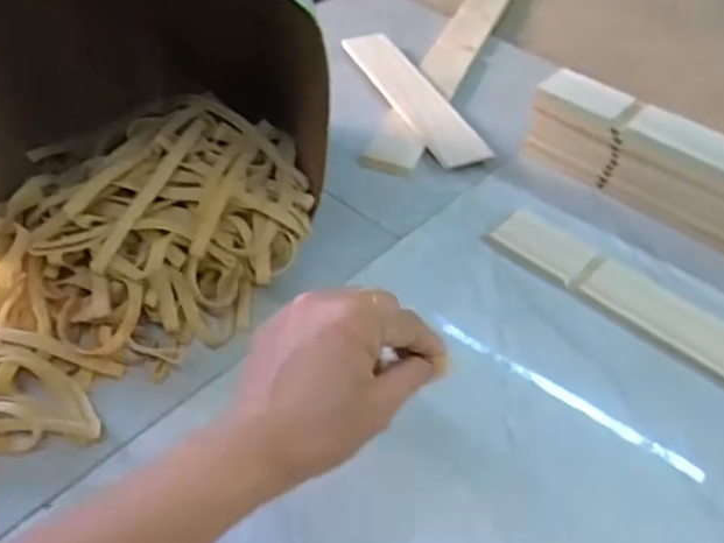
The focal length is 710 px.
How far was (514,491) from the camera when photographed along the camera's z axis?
19.14 inches

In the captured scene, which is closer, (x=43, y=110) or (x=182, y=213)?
(x=182, y=213)

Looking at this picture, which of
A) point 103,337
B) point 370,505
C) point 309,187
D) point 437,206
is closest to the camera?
point 370,505

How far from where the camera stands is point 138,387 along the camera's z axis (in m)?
0.54

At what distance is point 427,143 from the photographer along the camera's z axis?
75.3 centimetres

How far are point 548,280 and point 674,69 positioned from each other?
51.5 centimetres

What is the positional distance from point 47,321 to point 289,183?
0.22 meters

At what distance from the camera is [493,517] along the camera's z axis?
47.4 centimetres

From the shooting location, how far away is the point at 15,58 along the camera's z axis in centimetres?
69.6

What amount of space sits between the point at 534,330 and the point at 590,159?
0.722 ft

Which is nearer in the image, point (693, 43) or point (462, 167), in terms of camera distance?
point (462, 167)

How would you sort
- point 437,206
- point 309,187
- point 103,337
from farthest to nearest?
point 437,206
point 309,187
point 103,337

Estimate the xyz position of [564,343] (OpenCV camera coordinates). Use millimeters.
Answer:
(170, 60, 584)

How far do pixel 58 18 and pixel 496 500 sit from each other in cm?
59.0

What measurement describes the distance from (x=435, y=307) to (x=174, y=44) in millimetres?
375

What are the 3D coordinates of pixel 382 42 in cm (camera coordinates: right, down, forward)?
(2.6, -28.5, 87.7)

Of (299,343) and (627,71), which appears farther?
(627,71)

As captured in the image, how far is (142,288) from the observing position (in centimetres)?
55.4

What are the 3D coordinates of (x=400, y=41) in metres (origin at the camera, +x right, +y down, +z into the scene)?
(0.051, -0.303, 0.925)

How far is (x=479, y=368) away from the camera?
55.8 cm

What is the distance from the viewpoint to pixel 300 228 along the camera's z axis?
1.945 feet

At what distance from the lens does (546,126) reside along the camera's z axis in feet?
2.38

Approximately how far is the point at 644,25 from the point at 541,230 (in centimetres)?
54.4
